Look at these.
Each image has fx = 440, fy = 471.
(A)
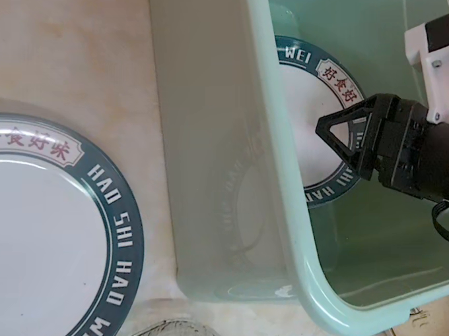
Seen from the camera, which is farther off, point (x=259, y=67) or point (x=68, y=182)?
point (x=68, y=182)
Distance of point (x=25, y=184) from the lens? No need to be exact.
around 35 cm
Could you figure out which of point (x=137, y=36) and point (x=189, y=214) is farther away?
point (x=137, y=36)
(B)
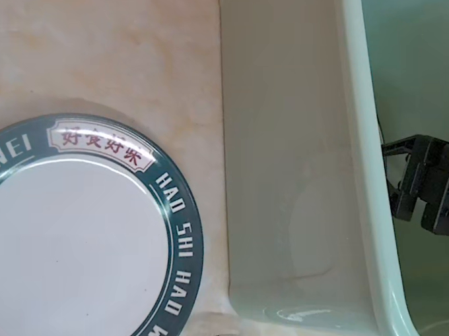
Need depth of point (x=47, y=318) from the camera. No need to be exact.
around 32 cm
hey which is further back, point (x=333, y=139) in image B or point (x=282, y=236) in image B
point (x=282, y=236) in image B
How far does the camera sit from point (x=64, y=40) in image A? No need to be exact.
around 39 cm
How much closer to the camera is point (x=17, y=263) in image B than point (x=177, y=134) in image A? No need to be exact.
8 cm
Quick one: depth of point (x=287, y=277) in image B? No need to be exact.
around 32 cm
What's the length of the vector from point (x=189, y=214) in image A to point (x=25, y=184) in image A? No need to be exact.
around 12 cm
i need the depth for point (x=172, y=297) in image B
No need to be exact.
around 35 cm
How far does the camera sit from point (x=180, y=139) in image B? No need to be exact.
around 40 cm
